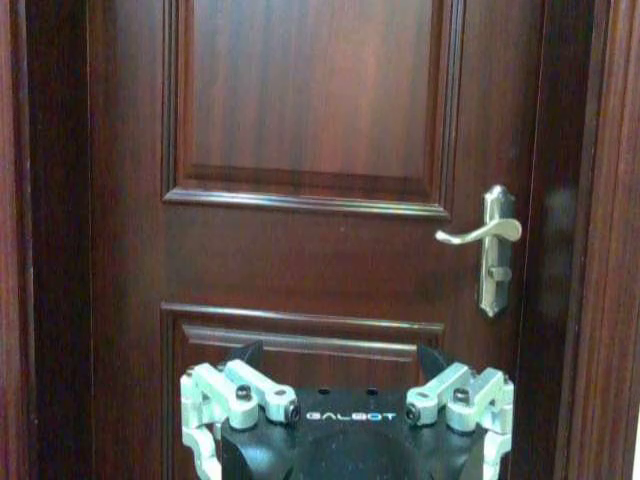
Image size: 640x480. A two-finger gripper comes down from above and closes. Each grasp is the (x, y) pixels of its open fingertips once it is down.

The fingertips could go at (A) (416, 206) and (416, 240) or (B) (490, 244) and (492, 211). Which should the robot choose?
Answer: B

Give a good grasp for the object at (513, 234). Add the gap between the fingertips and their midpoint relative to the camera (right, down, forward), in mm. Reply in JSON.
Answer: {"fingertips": [[469, 216], [470, 249]], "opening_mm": 34, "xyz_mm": [202, -11, 454]}

